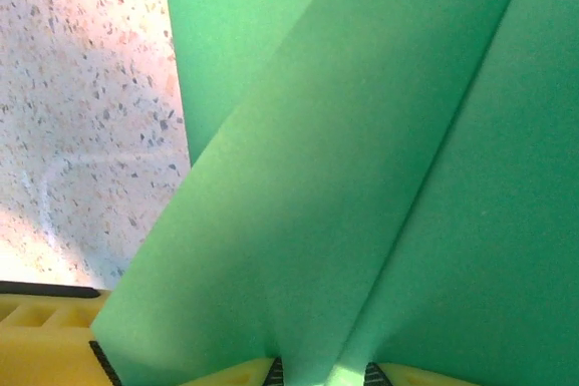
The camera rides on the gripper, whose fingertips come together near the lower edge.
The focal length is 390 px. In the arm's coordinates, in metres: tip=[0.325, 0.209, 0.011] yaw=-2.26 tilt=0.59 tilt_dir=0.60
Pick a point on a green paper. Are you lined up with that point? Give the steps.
Green paper: at (494, 290)
Where the gripper would land: (333, 372)
Offset right in the picture ~ 0.033 m
Offset up in the picture ~ 0.030 m
Picture right, in the arm's axes = (cos(yaw), sin(yaw)) = (cos(-2.26), sin(-2.26)) = (-0.636, -0.772)
Picture up, in the arm's axes = (-sin(yaw), cos(yaw)) = (0.772, -0.636)
Move = offset right * picture right + offset up * picture up = 0.033 * (-0.636, -0.772) + 0.030 * (0.772, -0.636) = (0.002, -0.045) m
New position = tip + move = (0.325, 0.209) + (0.002, -0.045) = (0.327, 0.164) m
Distance to move = sqrt(0.002**2 + (-0.045)**2) = 0.045 m
Lined up (within 0.02 m)? 0.045 >= 0.02, so no
